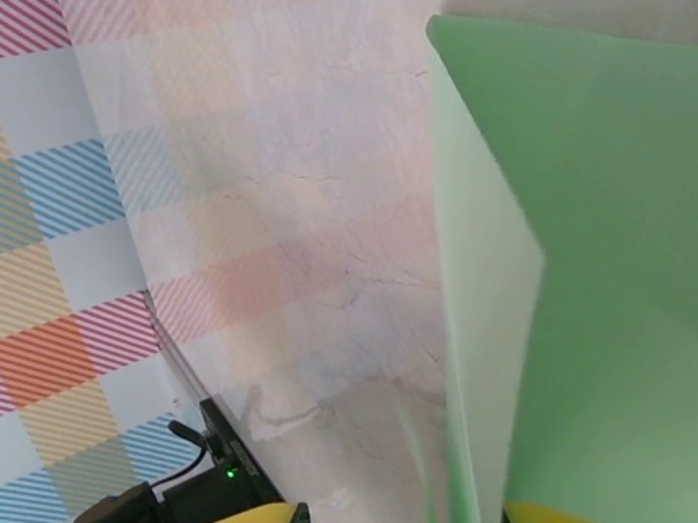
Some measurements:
Comparing how far the surface at <198, 174> and the surface at <71, 167> are from the camera, the nearer is the surface at <198, 174>.
The surface at <97, 167> is at a depth of 26 in.
Checking the surface at <541, 134> against the surface at <288, 149>, the one with less depth is the surface at <541, 134>.
Taking depth into account, the surface at <541, 134> and the surface at <198, 174> are 10 in apart.
Along the camera's viewing axis, the surface at <635, 48> is 4 in out.
